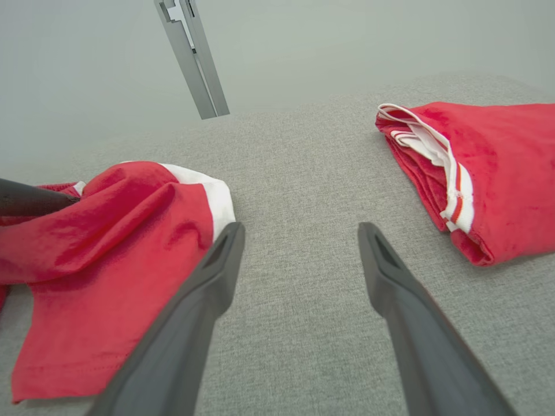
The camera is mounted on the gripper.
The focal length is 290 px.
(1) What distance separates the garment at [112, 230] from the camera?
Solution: 7.8 inches.
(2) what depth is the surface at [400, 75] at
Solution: 26.4 inches.
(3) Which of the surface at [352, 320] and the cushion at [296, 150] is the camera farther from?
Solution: The cushion at [296, 150].
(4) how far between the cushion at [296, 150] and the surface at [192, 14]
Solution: 19.2 inches.
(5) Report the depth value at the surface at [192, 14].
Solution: 23.1 inches.
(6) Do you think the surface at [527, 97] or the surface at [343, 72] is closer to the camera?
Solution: The surface at [527, 97].
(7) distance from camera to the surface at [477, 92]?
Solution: 13.4 inches.
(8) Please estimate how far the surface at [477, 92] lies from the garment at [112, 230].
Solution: 16.6 inches.
